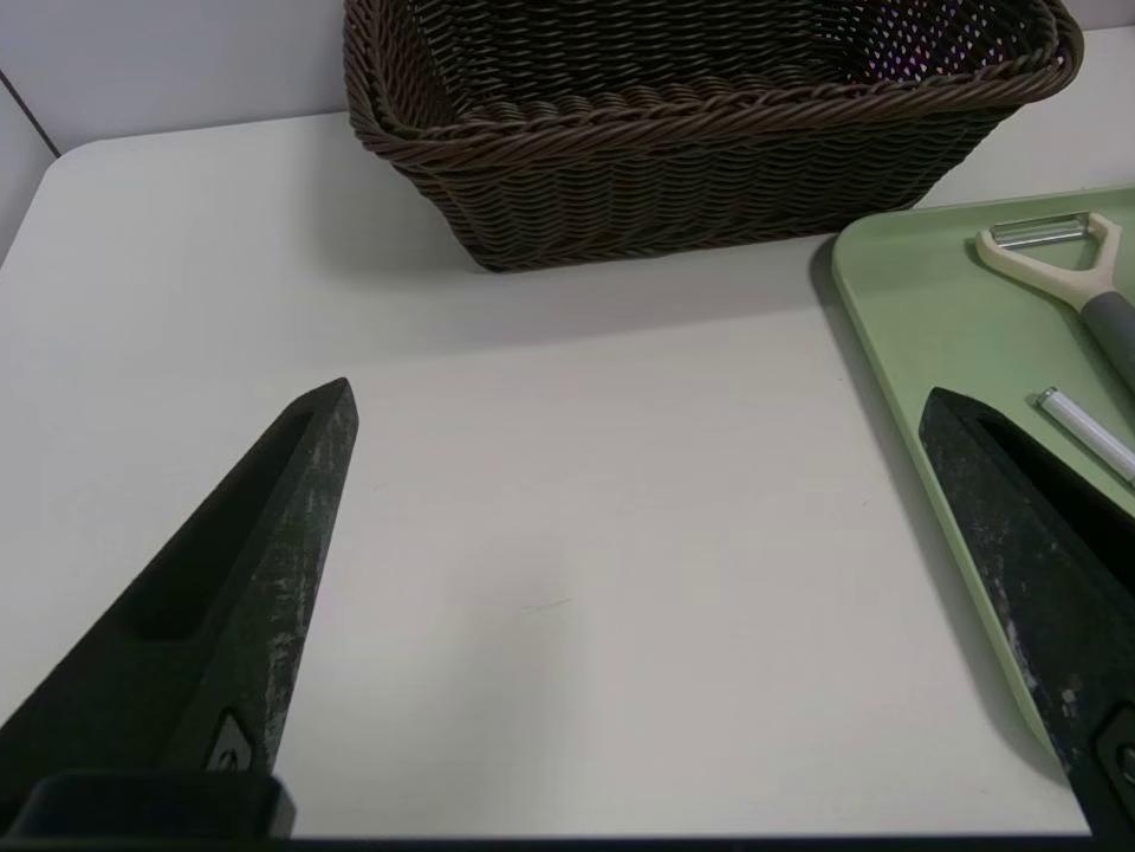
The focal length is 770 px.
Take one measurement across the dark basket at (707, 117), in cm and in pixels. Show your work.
Physical size ~ 26.5 cm
Edge pixels: (356, 136), (986, 136)
Size in the image = 986 - 356 = 630 px
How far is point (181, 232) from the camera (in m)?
0.418
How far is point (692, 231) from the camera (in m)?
0.377
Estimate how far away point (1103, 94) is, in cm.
44.9
